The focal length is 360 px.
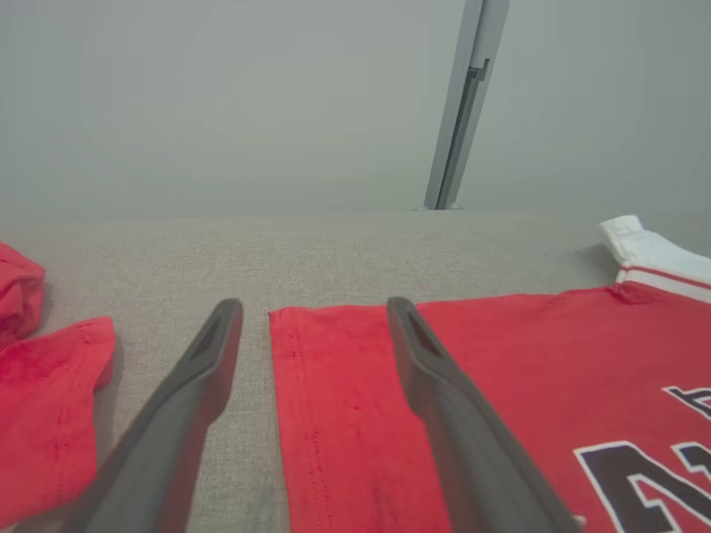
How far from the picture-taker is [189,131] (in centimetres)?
55.9

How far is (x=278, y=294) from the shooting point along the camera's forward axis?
256 millimetres

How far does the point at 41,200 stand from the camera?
0.556 m

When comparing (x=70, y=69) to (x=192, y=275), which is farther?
(x=70, y=69)

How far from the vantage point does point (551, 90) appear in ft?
2.157

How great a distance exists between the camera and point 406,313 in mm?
96

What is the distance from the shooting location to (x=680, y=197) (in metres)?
0.827

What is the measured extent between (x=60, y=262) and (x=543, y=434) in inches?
14.06

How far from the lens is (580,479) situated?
0.164 m

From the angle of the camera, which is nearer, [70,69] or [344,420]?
[344,420]

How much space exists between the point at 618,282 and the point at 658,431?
12.4 cm

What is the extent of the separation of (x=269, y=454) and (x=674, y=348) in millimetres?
253

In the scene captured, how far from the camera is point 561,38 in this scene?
0.613m

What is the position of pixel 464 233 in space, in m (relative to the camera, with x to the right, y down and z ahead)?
(0.105, -0.032, 0.368)

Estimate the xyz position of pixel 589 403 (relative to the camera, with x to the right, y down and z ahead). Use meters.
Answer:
(0.123, 0.072, 0.197)

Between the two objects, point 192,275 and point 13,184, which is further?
point 13,184

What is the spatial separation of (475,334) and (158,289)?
218mm

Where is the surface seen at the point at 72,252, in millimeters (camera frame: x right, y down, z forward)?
(-245, -13, 292)

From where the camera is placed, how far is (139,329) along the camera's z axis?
0.215 metres

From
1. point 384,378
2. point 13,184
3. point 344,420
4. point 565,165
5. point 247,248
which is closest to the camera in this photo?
point 344,420

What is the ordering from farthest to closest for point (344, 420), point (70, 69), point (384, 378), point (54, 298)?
point (70, 69) → point (54, 298) → point (384, 378) → point (344, 420)

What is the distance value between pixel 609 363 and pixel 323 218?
0.270 m

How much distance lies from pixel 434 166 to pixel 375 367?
554 millimetres
